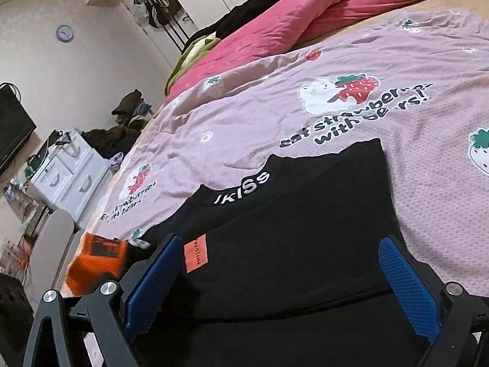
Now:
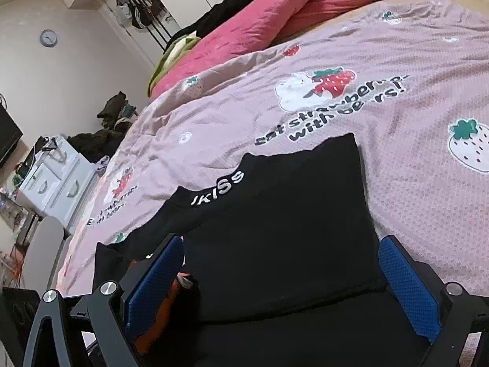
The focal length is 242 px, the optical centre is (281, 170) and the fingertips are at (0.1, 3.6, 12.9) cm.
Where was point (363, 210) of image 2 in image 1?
[389, 213]
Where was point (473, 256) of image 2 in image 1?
out of view
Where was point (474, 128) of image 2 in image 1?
out of view
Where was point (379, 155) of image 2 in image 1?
[404, 160]
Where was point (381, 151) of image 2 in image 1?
[406, 157]
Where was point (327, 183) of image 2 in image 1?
[355, 185]
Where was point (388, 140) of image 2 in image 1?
[412, 146]
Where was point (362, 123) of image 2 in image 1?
[388, 129]
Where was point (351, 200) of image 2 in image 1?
[378, 203]
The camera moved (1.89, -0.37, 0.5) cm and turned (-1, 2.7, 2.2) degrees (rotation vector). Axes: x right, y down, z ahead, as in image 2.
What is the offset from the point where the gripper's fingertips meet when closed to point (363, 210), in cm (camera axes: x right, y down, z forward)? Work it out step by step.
Same point in image 1: (389, 213)
Lens distortion: too large to triangulate
Depth ≈ 20.3 cm
Right of the camera ≈ 7.2 cm
Down from the camera ≈ 3.6 cm
From the fingertips = (right, down, depth) - fingertips = (7.2, 3.6, 20.3) - (0.1, 3.6, 12.9) = (7.1, 0.0, 7.4) cm
Is that point where the fingertips would close? no
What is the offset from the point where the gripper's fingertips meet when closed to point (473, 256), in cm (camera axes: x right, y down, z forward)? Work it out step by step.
Same point in image 1: out of view, so can't triangulate
Depth ≈ 12.8 cm
Right of the camera ≈ 14.2 cm
Down from the camera ≈ 6.4 cm
From the fingertips = (right, down, depth) - fingertips = (14.2, 6.4, 12.8) - (0.1, 3.6, 12.9) = (14.1, 2.8, -0.1) cm
Is that point where the fingertips would close? no
